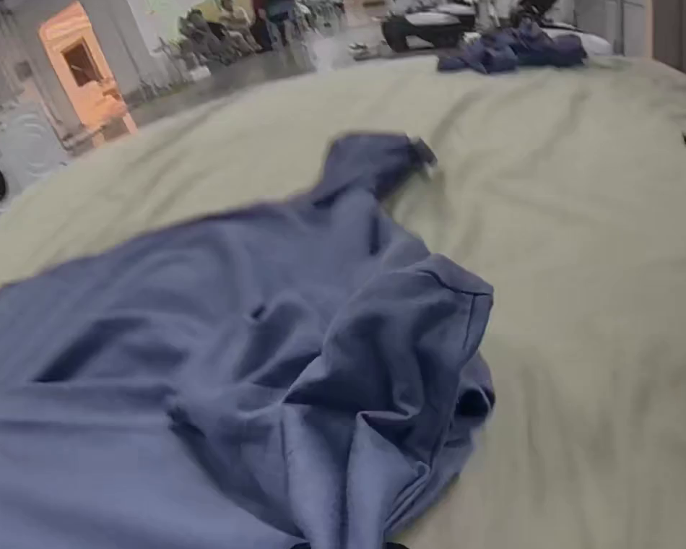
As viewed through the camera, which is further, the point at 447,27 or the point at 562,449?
the point at 447,27

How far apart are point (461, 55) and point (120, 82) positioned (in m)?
7.90

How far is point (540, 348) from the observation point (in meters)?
0.23

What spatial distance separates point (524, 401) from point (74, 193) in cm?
99.8

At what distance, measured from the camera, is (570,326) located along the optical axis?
0.773ft

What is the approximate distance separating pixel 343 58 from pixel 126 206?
4204 millimetres

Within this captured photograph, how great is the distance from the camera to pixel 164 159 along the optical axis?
75.5 cm

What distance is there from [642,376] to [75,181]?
3.872 feet

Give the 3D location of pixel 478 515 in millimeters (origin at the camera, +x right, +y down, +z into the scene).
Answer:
(64, 107, 158)

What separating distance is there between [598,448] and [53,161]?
137.64 inches

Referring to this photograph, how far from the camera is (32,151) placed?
7.805 feet

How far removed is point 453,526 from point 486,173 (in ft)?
1.15

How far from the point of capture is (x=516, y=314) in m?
0.25

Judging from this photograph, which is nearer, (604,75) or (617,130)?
(617,130)

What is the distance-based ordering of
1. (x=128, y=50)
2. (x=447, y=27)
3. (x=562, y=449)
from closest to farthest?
(x=562, y=449) < (x=447, y=27) < (x=128, y=50)

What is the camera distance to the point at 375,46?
4.10 m

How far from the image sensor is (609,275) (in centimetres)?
26.4

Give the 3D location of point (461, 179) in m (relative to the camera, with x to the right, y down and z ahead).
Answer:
(0.118, -0.100, 0.407)

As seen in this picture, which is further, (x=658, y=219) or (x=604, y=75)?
(x=604, y=75)

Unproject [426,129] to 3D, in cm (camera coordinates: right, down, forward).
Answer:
(11.0, -20.1, 54.2)

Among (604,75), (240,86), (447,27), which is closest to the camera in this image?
(604,75)

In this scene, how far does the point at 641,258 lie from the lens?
10.72 inches

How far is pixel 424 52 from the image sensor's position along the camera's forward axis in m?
3.65
